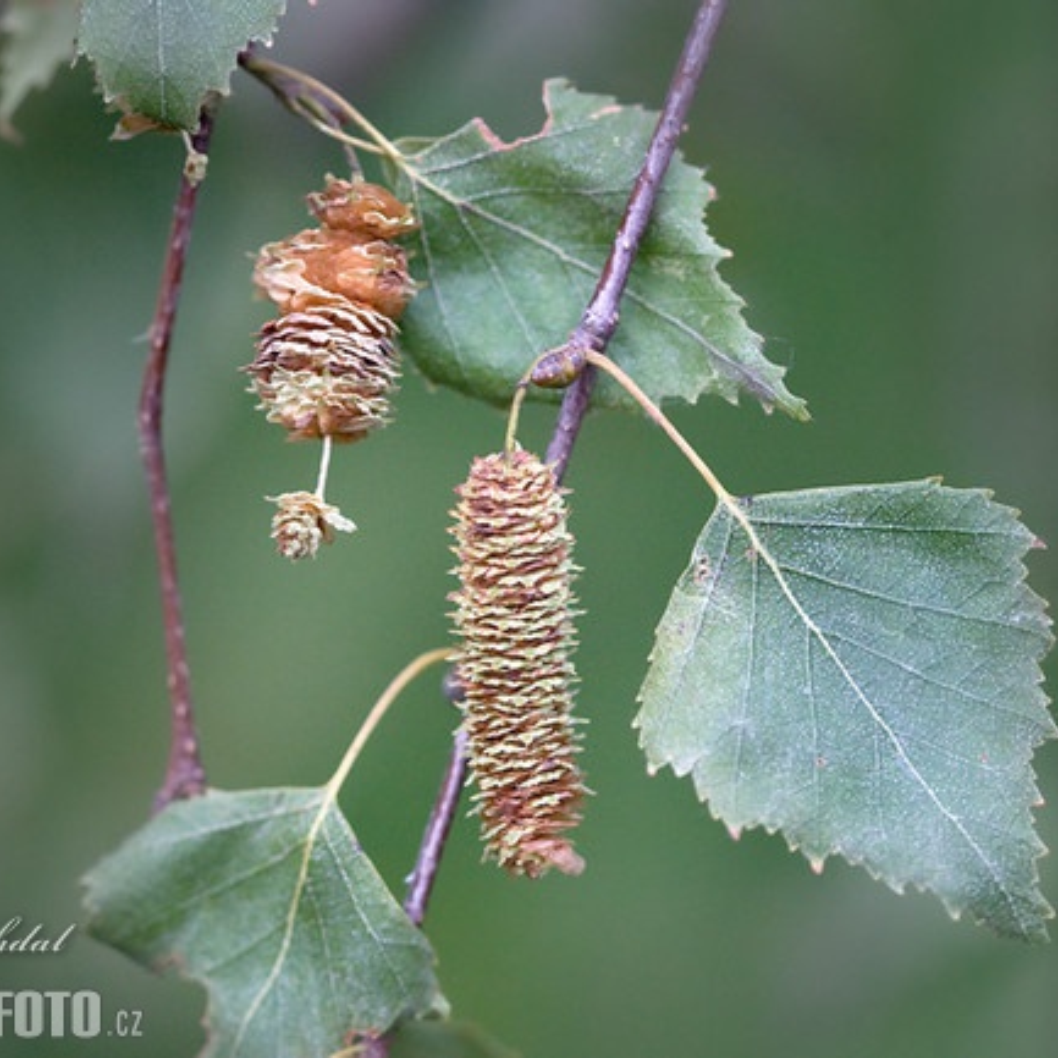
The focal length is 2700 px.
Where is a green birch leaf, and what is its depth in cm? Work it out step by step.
Position in the image: (866, 687)
Endpoints: (719, 507), (1051, 912)
Size in pixels = sqrt((1051 - 719)^2 + (912 - 507)^2) = 524 px
Actual size ≈ 3.7 cm
Depth = focal length * actual size / size in pixels = 2700 * 3.7 / 524 = 19.1 cm
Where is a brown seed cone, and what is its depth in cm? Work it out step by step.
Position in the image: (519, 660)
Endpoints: (504, 455), (533, 875)
Size in pixels = sqrt((533 - 504)^2 + (875 - 455)^2) = 421 px
Actual size ≈ 2.9 cm
Depth = focal length * actual size / size in pixels = 2700 * 2.9 / 421 = 18.6 cm
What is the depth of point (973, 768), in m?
0.185
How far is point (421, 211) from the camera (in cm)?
20.4
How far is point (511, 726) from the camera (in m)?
0.183
